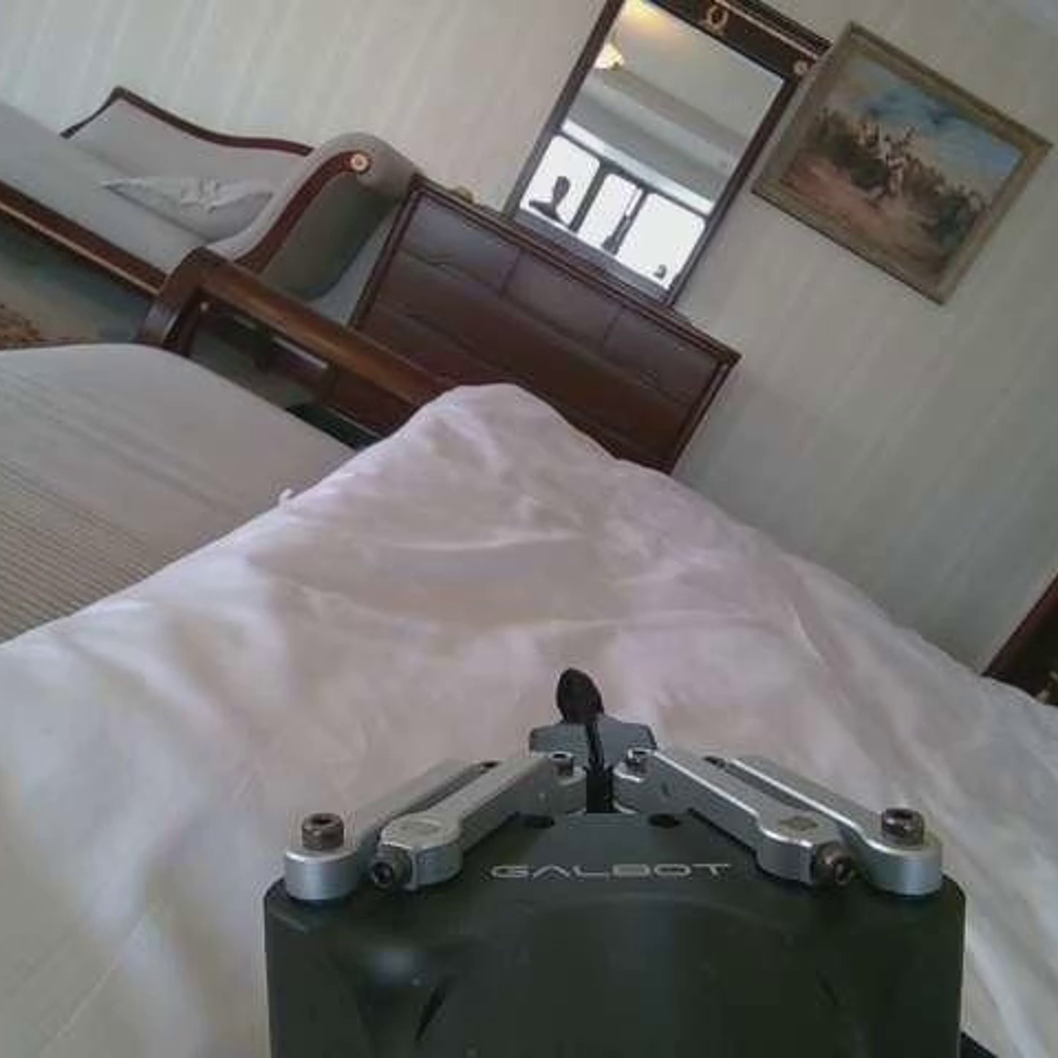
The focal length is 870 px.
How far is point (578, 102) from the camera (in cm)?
293.5
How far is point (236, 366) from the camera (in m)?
2.96
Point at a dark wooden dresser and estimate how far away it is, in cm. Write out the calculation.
Pixel: (477, 298)
Opposite edges: (383, 251), (695, 425)
Size in the image = √((695 − 383)² + (425 − 251)²) = 357 px
True size ≈ 111.5 cm
Depth = focal length × true size / size in the image = 870 × 111.5 / 357 = 271.7 cm
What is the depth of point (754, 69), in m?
2.88
